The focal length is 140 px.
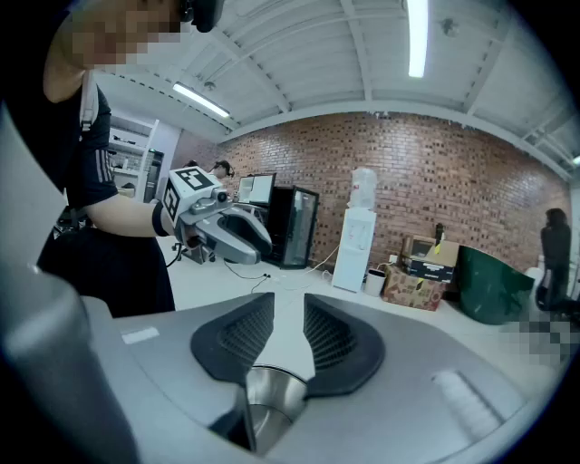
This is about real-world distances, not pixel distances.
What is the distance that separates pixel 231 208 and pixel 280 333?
29.75 inches

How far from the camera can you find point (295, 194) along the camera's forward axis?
5.407ft

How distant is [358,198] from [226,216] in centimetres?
139.7

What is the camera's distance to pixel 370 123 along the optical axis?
1519 mm

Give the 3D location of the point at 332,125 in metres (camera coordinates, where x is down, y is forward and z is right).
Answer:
(-1.591, 1.799, 0.651)

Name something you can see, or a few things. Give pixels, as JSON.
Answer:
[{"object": "brick wall", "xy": [436, 181]}]

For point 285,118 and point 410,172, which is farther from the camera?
point 285,118

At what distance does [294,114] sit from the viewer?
2109mm

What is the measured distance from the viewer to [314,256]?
1905mm

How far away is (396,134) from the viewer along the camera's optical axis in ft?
4.431

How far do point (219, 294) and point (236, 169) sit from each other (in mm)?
2722

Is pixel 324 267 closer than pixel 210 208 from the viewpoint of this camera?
No

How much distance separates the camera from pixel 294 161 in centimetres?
209.1

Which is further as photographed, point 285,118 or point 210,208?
point 285,118

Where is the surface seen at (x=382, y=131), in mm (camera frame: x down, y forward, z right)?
(-1315, 1441, 1272)

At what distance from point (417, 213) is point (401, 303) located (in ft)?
3.391

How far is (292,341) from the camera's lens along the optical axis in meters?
0.605

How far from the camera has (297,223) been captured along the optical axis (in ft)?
5.692
